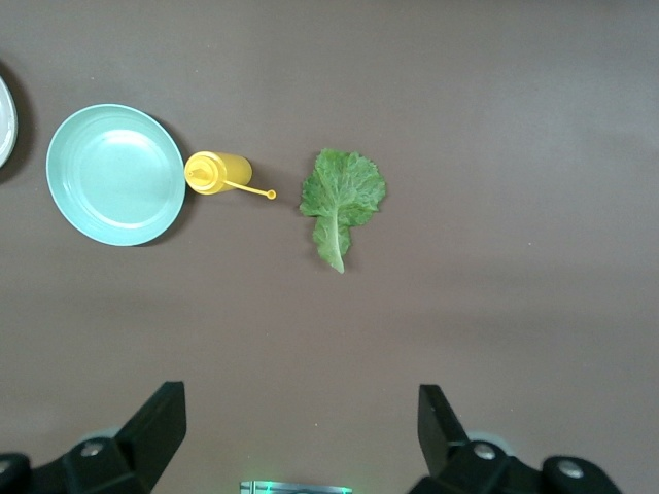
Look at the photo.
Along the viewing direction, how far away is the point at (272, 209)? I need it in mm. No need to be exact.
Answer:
591 millimeters
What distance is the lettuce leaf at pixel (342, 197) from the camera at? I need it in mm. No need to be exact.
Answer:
567 millimeters
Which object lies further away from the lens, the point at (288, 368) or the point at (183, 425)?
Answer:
the point at (288, 368)
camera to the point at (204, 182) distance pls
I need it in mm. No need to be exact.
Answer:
433 millimeters
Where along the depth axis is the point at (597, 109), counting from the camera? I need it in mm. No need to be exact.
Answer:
554 millimeters
